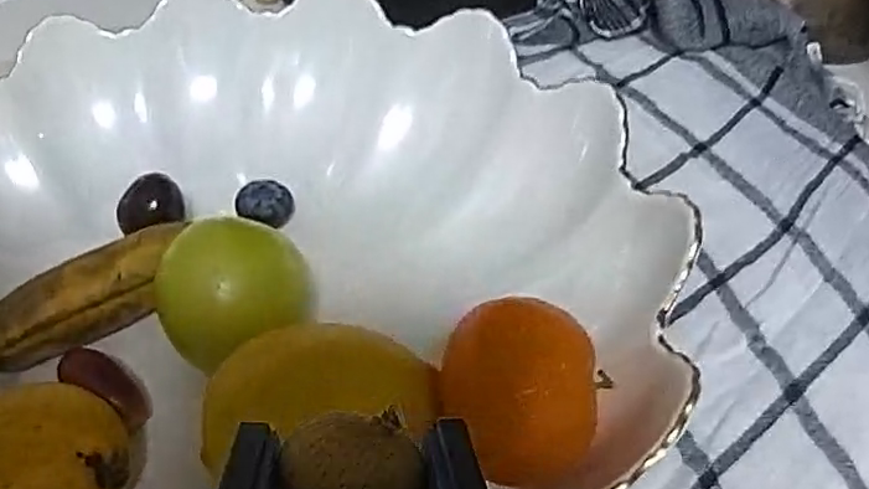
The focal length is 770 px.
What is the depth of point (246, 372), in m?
0.19
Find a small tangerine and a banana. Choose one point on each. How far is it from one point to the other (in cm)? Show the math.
Small tangerine: at (518, 376), depth ≈ 17.6 cm
Banana: at (66, 302), depth ≈ 23.2 cm
Offset across the image ≈ 13.0 cm
Depth offset = 23.2 − 17.6 = 5.6 cm
Total distance = √(offset across the image² + depth offset²) = √(13.0² + 5.6²) = 14.2 cm
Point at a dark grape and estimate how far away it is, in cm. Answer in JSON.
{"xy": [153, 202], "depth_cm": 27.4}
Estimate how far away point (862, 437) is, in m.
0.22
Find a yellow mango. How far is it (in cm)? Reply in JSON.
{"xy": [4, 469], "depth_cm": 17.8}
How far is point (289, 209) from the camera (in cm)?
28.9
